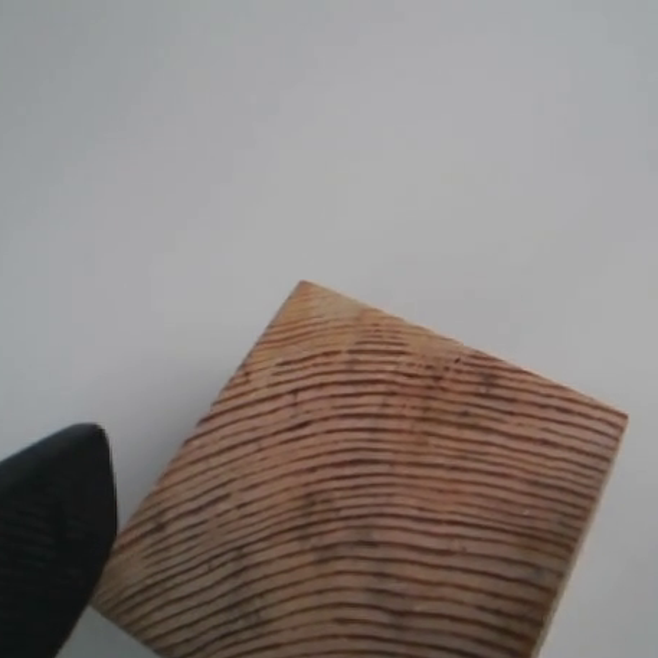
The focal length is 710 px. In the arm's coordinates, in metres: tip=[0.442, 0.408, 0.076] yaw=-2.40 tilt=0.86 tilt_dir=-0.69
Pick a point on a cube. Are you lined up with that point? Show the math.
Cube: at (382, 504)
Where the gripper would land, going straight down: (411, 530)
Error right in the image ≈ -0.006 m
Error up in the image ≈ 0.005 m
Image right, in the arm's axes = (cos(yaw), sin(yaw)) = (cos(-2.40), sin(-2.40)) = (-0.737, -0.675)
Image up, in the arm's axes = (-sin(yaw), cos(yaw)) = (0.675, -0.737)
Move = error right · image right + error up · image up = -0.006 · (-0.737, -0.675) + 0.005 · (0.675, -0.737) = (0.008, 0.000) m
Goal = tip + move = (0.442, 0.408) + (0.008, 0.000) = (0.450, 0.408) m
Length of the move = √(0.008² + 0.000²) = 0.008 m
Lined up (within 0.02 m)? 0.008 < 0.02, so yes
